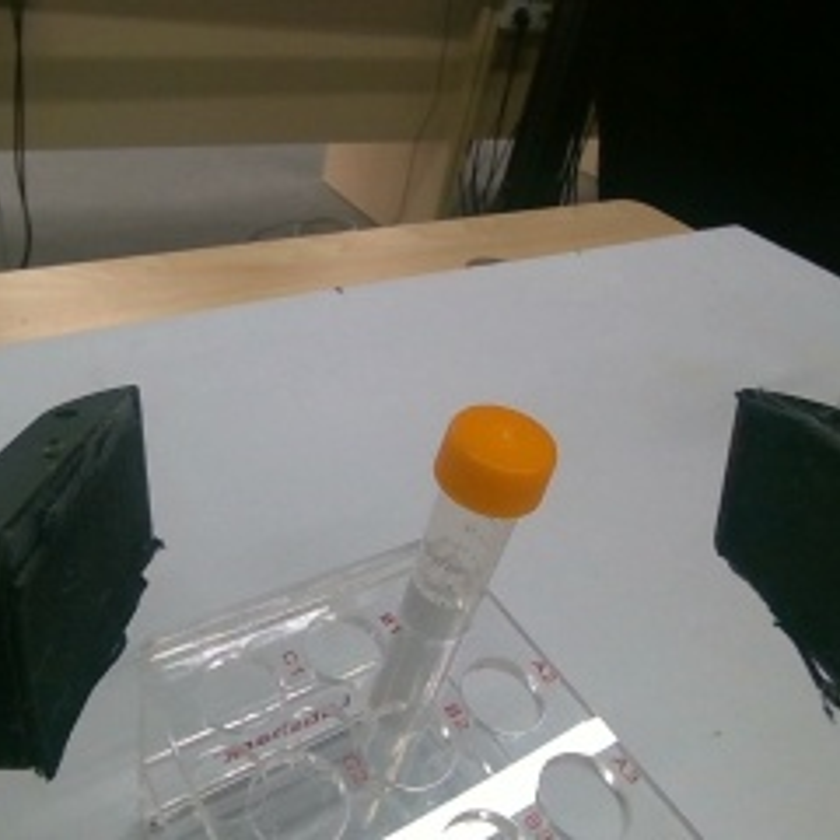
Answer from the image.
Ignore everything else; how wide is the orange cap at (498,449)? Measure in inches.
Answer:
Just about 0.8 inches.
